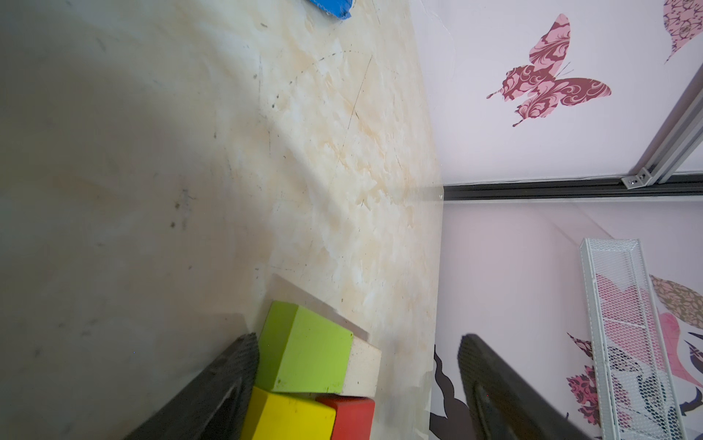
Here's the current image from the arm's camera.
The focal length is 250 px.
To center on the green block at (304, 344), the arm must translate left.
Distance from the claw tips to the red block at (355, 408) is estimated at 7.6 centimeters.
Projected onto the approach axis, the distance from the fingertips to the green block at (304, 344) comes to 0.6 centimeters.
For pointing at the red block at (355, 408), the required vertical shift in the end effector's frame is down.
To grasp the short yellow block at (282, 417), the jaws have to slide left.
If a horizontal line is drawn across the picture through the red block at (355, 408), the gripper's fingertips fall above it.
